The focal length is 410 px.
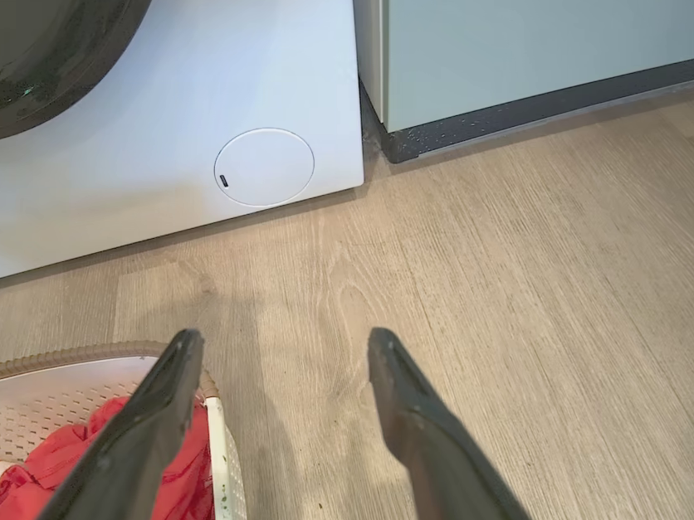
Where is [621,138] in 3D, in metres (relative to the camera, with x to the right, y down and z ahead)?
(0.335, -0.150, 0.562)

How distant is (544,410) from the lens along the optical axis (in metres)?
0.392

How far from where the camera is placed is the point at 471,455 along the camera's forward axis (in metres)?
0.071

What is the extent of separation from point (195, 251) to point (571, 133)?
0.507 meters

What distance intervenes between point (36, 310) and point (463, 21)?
597 mm

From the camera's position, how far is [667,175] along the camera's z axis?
53.0 cm

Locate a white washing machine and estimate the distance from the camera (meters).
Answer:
(123, 141), 0.367 meters

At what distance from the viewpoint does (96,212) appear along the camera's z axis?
432mm

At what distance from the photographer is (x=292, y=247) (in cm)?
50.7

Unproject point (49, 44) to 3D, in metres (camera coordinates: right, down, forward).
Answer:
(-0.203, -0.150, 0.252)

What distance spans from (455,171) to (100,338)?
1.617 feet

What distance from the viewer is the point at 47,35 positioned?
24.8 centimetres

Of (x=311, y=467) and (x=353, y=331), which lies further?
(x=353, y=331)

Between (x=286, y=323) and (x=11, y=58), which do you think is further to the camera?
(x=286, y=323)

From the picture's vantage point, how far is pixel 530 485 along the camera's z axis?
361 millimetres

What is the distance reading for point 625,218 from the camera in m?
0.501

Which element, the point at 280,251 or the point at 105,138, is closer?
the point at 105,138

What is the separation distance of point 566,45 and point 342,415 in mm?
432
